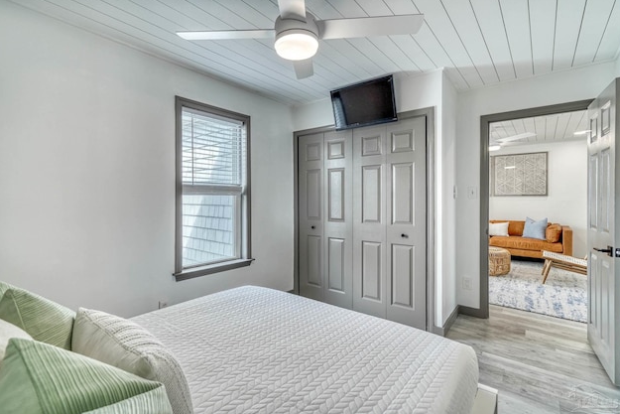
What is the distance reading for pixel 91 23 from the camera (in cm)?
197

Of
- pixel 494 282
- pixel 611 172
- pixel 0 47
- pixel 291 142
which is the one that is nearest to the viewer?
pixel 0 47

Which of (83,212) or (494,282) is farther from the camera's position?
(494,282)

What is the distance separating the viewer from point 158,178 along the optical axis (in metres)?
2.44

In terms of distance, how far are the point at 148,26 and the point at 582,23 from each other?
9.55 feet

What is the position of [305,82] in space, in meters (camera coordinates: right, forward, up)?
(-0.05, 2.98, 1.25)

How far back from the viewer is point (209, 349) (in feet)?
4.12

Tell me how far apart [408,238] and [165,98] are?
2.53 m

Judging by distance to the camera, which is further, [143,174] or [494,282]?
[494,282]

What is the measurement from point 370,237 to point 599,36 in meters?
2.33

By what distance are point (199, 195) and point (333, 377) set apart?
2.21 m

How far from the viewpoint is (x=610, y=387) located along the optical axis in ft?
6.66

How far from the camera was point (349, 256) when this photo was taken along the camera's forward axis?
331cm

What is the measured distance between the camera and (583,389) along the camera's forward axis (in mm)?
2014

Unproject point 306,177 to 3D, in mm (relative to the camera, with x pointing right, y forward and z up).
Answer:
(-52, 3641, 367)

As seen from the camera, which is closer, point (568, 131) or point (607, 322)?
point (607, 322)

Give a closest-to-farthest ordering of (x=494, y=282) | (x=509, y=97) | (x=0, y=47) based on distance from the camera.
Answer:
(x=0, y=47) < (x=509, y=97) < (x=494, y=282)

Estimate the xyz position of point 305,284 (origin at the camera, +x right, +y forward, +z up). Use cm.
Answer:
(-7, 371, -97)

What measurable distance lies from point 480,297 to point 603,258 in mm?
1172

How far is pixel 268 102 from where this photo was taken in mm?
3427

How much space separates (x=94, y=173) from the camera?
2093mm

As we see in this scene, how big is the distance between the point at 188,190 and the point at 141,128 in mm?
644

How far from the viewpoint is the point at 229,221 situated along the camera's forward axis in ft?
10.3
